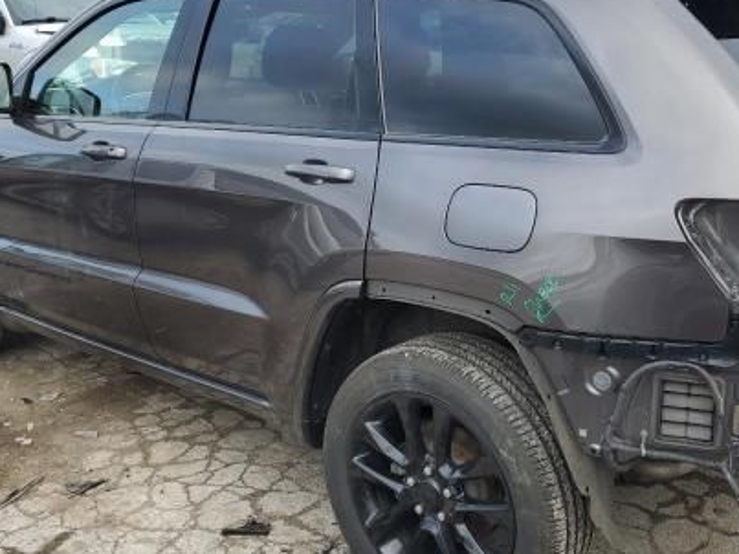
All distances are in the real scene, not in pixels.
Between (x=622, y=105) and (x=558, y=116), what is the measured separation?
18 centimetres

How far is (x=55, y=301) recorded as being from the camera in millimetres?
3893

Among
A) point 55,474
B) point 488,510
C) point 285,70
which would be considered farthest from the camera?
point 55,474

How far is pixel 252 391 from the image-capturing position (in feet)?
10.5

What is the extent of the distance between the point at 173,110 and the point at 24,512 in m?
1.49

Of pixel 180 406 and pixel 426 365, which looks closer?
pixel 426 365

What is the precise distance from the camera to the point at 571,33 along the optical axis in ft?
7.72

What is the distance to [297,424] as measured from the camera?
3.03m

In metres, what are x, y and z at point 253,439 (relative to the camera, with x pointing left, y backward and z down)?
(0.47, -3.94, 0.66)

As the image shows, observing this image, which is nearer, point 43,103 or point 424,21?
point 424,21

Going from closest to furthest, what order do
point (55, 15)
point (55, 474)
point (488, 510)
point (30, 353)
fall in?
point (488, 510) < point (55, 474) < point (30, 353) < point (55, 15)

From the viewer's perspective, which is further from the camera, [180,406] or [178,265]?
[180,406]

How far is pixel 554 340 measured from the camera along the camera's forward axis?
229 centimetres

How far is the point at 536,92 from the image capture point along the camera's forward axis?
2.41m

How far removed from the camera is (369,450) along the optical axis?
9.10 feet

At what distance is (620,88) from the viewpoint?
2.25 m

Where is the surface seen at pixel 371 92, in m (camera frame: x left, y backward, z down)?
(-0.01, -2.76, -0.54)

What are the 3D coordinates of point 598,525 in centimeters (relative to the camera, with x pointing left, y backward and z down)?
(-59, -242, 64)

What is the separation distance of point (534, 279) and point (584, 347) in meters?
0.20

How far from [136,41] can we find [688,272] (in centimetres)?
234

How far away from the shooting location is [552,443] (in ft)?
7.89

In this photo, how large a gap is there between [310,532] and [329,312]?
0.88m

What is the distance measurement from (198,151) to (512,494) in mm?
1503
